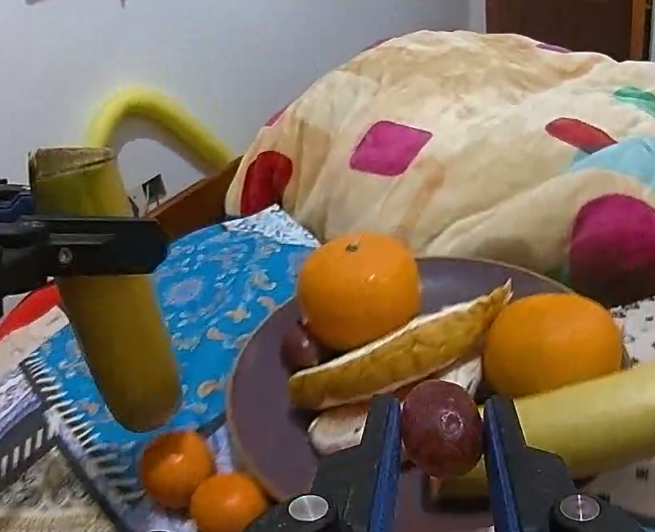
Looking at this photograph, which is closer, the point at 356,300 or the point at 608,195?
the point at 356,300

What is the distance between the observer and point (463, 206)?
498 mm

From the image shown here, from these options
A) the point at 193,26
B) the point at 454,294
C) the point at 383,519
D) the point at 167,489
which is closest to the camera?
the point at 383,519

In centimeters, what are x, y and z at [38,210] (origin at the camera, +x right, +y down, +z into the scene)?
(-9.7, -1.9, 14.9)

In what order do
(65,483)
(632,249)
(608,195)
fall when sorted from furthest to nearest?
(608,195) > (632,249) > (65,483)

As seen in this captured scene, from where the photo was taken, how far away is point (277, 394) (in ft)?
0.813

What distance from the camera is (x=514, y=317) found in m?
0.207

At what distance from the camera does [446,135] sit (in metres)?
0.577

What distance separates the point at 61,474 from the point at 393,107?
0.574m

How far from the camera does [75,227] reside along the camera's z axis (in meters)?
0.143

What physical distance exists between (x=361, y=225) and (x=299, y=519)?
1.631 ft

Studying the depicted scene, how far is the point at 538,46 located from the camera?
2.860ft

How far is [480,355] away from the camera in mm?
218

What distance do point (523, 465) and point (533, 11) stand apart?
2770 millimetres

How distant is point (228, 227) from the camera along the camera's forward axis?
0.487 meters

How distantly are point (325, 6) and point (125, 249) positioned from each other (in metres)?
1.803

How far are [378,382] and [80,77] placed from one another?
1.227m

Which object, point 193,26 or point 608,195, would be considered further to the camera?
point 193,26

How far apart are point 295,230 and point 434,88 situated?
31.9cm

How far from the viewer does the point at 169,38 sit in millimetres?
1269

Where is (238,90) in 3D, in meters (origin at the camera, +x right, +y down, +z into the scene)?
(-0.296, -0.543, 1.518)

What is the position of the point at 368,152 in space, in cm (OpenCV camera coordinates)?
(4.7, -13.9, 61.0)

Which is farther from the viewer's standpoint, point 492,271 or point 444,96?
point 444,96
